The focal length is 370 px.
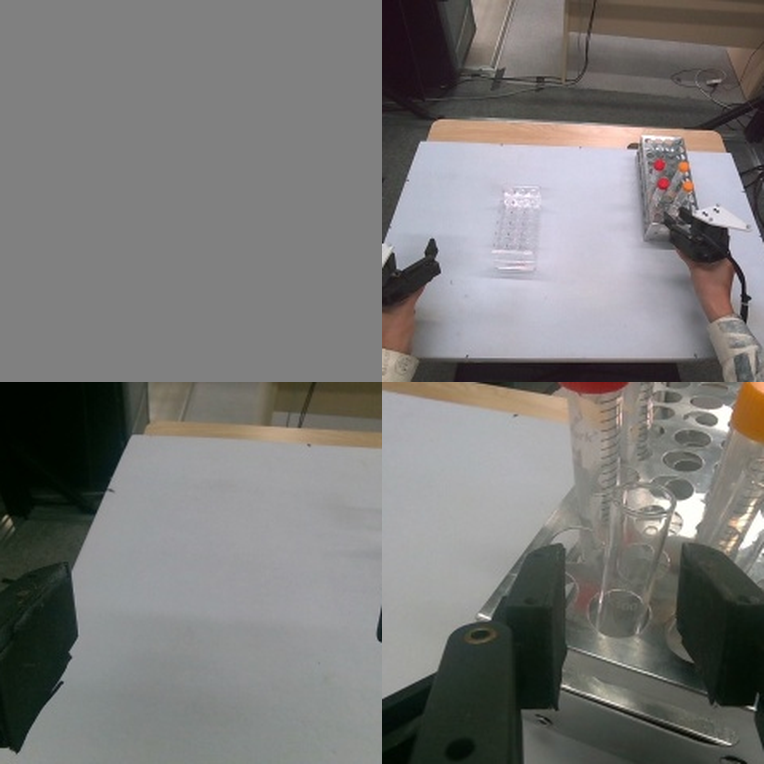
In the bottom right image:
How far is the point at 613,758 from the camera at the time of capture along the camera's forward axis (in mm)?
151

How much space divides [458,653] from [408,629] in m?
0.147

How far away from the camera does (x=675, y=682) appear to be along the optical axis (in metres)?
0.097

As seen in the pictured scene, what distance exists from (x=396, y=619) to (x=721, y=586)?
0.180m

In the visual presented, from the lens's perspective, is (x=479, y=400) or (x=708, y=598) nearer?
(x=708, y=598)

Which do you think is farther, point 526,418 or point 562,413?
point 562,413

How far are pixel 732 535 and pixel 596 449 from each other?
2.08 inches

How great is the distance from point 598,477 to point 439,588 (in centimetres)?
13.0

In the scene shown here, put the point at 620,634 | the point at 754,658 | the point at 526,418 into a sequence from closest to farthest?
1. the point at 754,658
2. the point at 620,634
3. the point at 526,418

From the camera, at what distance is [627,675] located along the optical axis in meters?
0.103

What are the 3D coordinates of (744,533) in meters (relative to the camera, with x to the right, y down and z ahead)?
(0.058, -0.013, 0.122)

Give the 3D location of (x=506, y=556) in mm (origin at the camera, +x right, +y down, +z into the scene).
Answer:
(-41, -10, 234)

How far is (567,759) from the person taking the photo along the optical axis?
152 mm

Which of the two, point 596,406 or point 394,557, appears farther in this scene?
point 394,557

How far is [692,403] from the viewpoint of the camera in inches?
8.49

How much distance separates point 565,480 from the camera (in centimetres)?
29.0

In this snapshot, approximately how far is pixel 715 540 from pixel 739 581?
0.141 ft

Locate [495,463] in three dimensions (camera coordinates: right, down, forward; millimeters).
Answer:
(-62, -88, 306)

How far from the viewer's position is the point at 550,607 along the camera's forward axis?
7.3cm

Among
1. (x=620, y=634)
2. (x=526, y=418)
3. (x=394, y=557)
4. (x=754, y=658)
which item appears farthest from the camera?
(x=526, y=418)

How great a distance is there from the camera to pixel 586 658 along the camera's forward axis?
0.347 ft

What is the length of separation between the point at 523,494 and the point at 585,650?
7.63 inches

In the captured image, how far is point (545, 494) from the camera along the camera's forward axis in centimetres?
27.7
